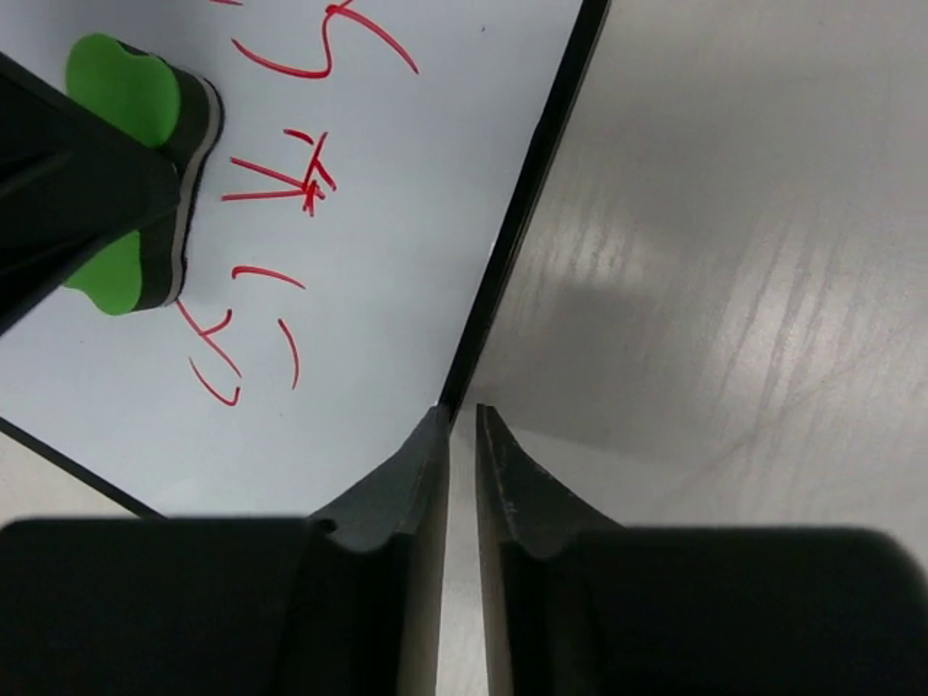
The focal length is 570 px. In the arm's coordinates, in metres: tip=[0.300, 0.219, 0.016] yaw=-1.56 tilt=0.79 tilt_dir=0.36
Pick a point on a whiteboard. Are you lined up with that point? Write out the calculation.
Whiteboard: pixel (427, 144)
Going straight down, the gripper lands at: (468, 416)
Gap right in the image ≈ -0.011 m
Gap up in the image ≈ 0.072 m
Image right, in the arm's axes = (cos(yaw), sin(yaw)) = (cos(-1.56), sin(-1.56)) = (0.011, -1.000)
Image up, in the arm's axes = (-sin(yaw), cos(yaw)) = (1.000, 0.011)
Move = gap right × image right + gap up × image up = -0.011 × (0.011, -1.000) + 0.072 × (1.000, 0.011) = (0.072, 0.012) m
Target = tip + move = (0.300, 0.219) + (0.072, 0.012) = (0.372, 0.231) m
Length of the move = √(0.072² + 0.012²) = 0.073 m
Lined up (within 0.02 m)? 0.073 ≥ 0.02, so no
